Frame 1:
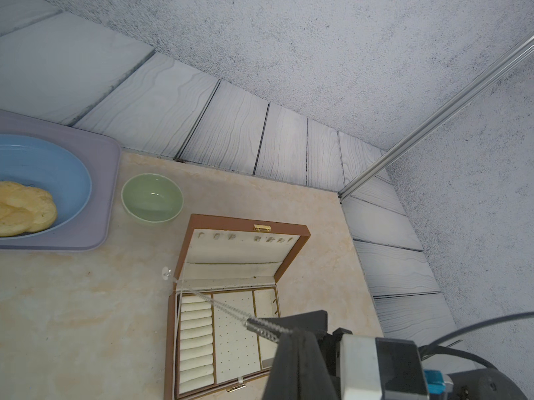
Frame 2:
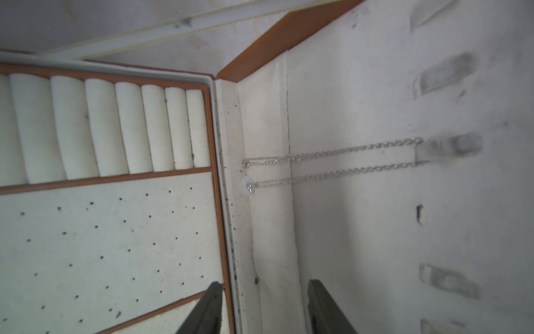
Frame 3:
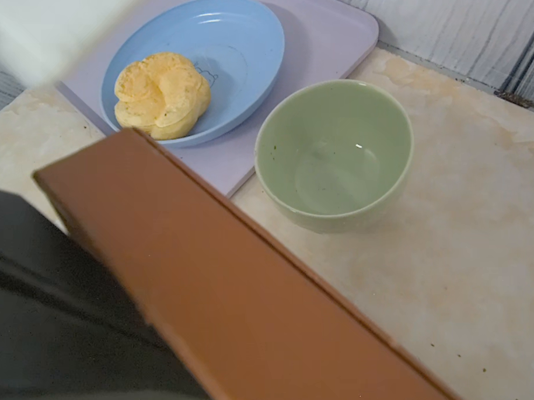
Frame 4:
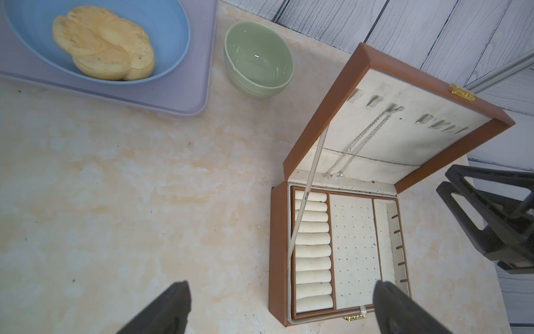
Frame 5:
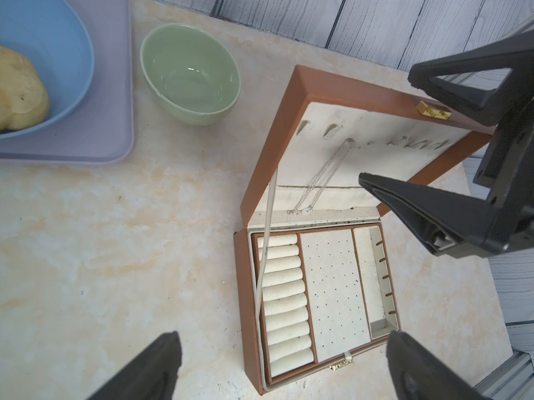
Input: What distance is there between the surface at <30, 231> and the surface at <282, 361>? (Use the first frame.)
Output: The actual distance between the surface at <30, 231> and the surface at <282, 361> is close to 52.8 centimeters.
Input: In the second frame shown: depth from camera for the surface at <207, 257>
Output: Seen from the camera, the surface at <207, 257> lies at a depth of 15.4 centimeters.
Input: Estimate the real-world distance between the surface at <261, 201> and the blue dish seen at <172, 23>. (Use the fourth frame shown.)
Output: A straight line from the surface at <261, 201> to the blue dish seen at <172, 23> would be 29.6 centimeters long.
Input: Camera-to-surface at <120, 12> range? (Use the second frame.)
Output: Measured from the camera, the surface at <120, 12> is 16.6 centimeters away.
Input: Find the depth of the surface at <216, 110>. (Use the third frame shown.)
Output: In camera coordinates, the surface at <216, 110> has a depth of 39.0 centimeters.
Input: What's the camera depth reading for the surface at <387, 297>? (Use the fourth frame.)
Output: Along the camera's viewing axis, the surface at <387, 297> is 7.7 centimeters out.
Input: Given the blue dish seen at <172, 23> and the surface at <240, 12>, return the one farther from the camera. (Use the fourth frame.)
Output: For the blue dish seen at <172, 23> versus the surface at <240, 12>, the deeper object is the surface at <240, 12>.
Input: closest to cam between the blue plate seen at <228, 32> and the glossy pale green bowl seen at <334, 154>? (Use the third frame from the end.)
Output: Depth-wise, of the blue plate seen at <228, 32> and the glossy pale green bowl seen at <334, 154>, the nearer is the glossy pale green bowl.
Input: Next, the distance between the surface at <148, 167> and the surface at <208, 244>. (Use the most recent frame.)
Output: The distance separating the surface at <148, 167> and the surface at <208, 244> is roughly 11.8 centimeters.
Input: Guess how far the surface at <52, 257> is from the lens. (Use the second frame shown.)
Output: From the lens, the surface at <52, 257> is about 10.3 centimeters away.
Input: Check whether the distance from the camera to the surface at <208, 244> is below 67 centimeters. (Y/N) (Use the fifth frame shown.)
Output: Y
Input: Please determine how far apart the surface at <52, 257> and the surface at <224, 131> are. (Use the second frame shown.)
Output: As the crow flies, the surface at <52, 257> to the surface at <224, 131> is 12.4 centimeters.
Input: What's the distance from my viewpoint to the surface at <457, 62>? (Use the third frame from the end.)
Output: The photo places the surface at <457, 62> at a depth of 36.5 centimeters.
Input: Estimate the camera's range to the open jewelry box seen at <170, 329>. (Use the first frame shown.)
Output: Measured from the camera, the open jewelry box seen at <170, 329> is 42.1 centimeters away.
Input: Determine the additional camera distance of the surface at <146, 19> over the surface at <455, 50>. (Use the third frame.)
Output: The range offset of the surface at <146, 19> beyond the surface at <455, 50> is 13.4 centimeters.
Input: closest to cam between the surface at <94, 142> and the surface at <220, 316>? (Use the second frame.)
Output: Measured from the camera, the closer of the surface at <94, 142> and the surface at <220, 316> is the surface at <220, 316>.
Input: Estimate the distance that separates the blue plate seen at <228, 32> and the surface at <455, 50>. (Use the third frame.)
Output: distance from the blue plate seen at <228, 32> to the surface at <455, 50> is roughly 23.9 centimeters
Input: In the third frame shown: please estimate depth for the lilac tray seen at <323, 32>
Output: The z-distance from the camera to the lilac tray seen at <323, 32> is 40.7 centimeters.
